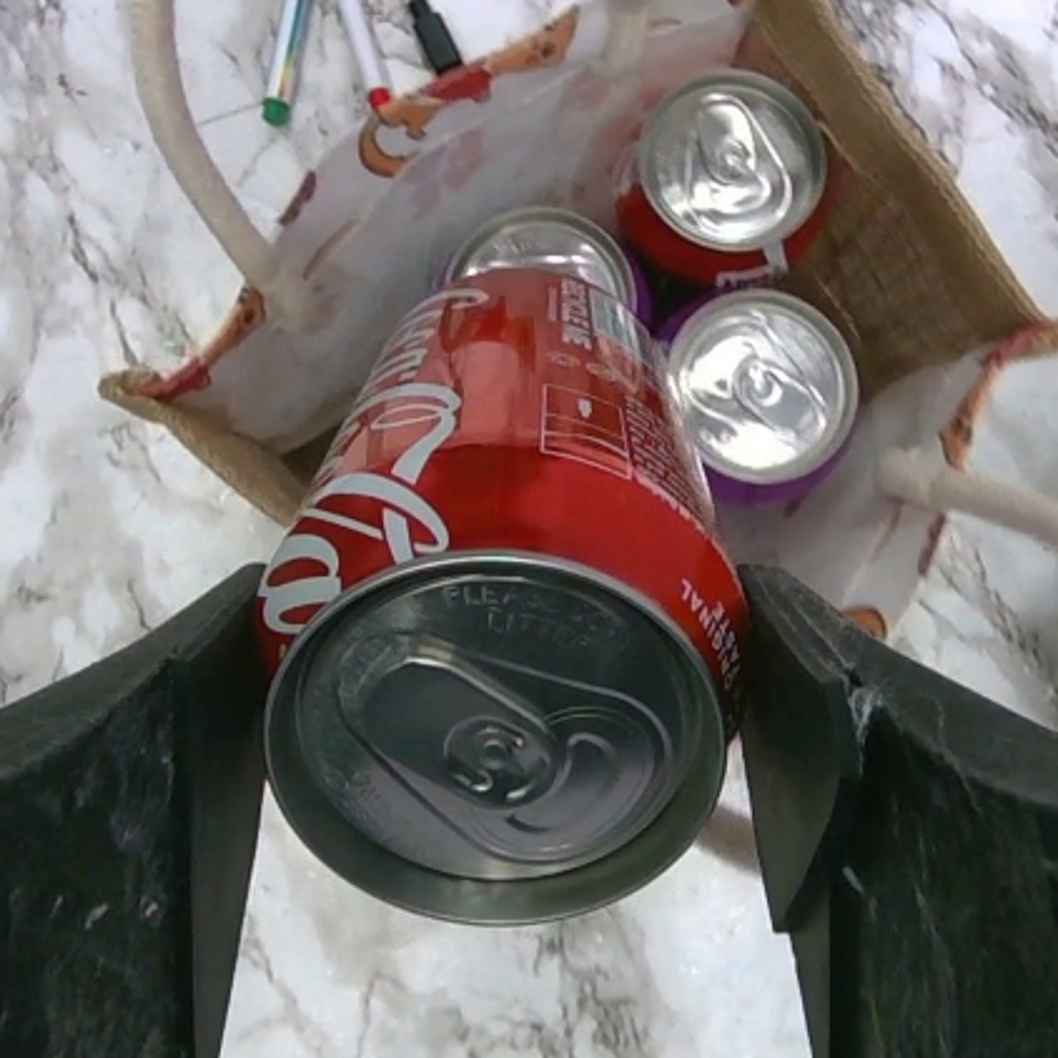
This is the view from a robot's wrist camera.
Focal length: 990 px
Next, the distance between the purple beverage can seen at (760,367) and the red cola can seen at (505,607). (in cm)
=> 18.6 centimetres
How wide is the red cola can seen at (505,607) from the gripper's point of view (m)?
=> 0.058 metres
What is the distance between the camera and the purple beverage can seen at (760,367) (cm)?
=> 27.7 centimetres
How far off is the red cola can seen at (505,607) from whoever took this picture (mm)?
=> 106 millimetres
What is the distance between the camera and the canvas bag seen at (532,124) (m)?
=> 0.270 metres
